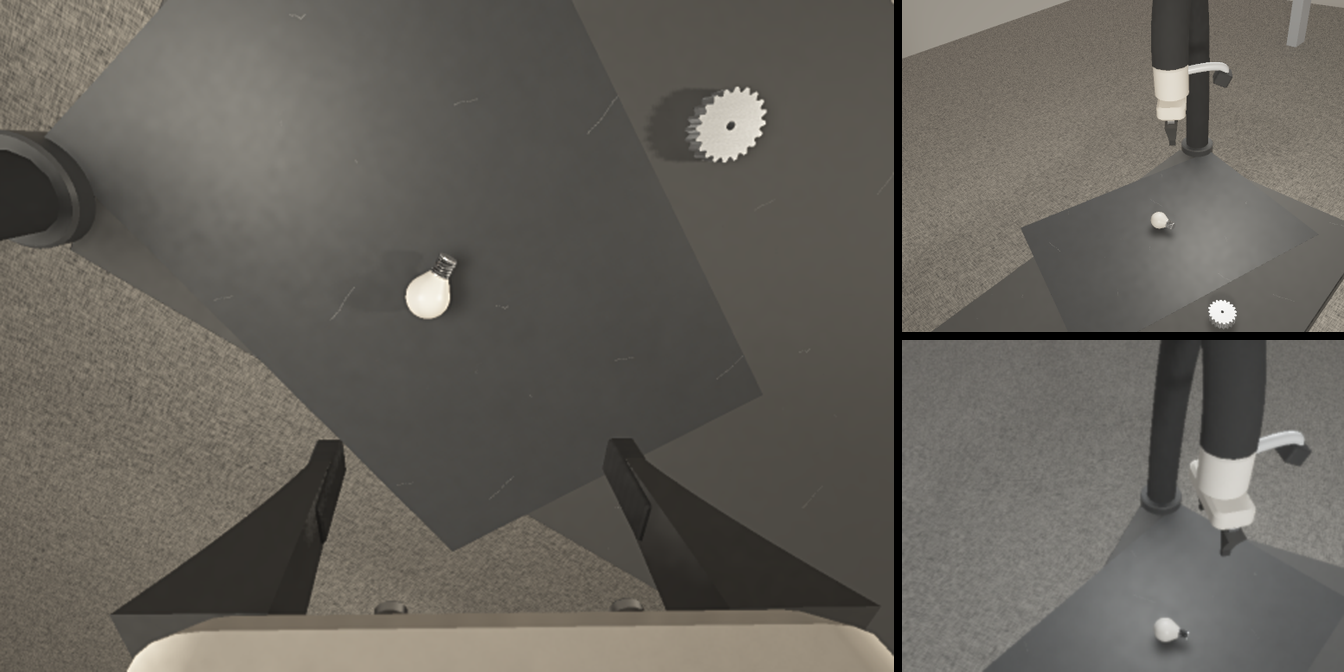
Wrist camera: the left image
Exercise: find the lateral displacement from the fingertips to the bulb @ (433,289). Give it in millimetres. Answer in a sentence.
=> The left/right displacement of the bulb @ (433,289) relative to the tool tip is 16 millimetres to the left.
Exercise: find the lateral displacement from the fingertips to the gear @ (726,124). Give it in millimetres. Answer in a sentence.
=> The left/right displacement of the gear @ (726,124) relative to the tool tip is 205 millimetres to the right.
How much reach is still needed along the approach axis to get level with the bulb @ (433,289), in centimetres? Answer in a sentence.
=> The remaining forward travel before the fingers are even with the bulb @ (433,289) is 24.2 centimetres.
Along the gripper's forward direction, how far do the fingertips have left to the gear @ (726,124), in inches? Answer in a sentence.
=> Moving straight along its axis, the tool tip reaches the level of the gear @ (726,124) after 10.1 inches.
